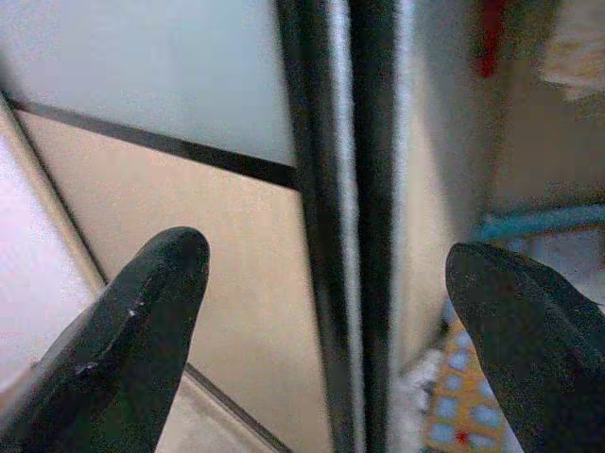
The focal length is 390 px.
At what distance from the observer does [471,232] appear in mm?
678

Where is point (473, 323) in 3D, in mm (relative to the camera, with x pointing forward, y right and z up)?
(90, 39, -23)

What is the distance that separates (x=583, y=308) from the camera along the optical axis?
65 mm

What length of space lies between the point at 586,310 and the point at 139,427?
3.08 inches

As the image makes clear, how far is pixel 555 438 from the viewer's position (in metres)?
0.064

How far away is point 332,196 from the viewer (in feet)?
0.973

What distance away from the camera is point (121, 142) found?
510 millimetres

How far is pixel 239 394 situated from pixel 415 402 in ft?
1.168

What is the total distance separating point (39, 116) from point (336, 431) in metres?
0.764

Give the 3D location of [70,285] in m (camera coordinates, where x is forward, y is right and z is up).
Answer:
(0.969, -0.600, -0.152)

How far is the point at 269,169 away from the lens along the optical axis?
329 mm

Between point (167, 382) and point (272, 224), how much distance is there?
29.0 cm

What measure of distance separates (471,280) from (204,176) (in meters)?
0.351

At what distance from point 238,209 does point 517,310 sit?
33.6cm

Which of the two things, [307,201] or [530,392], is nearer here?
[530,392]

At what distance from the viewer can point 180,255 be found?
0.271ft

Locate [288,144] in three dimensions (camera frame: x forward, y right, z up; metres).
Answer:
(0.302, -0.014, 0.064)

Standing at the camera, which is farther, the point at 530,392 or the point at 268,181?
the point at 268,181

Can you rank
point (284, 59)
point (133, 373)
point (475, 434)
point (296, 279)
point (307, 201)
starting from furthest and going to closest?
point (475, 434) > point (296, 279) > point (307, 201) > point (284, 59) > point (133, 373)

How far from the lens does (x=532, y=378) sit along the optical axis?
69mm

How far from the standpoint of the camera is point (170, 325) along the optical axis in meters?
0.074

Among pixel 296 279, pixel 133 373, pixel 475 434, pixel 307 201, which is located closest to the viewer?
pixel 133 373

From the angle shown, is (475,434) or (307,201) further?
(475,434)
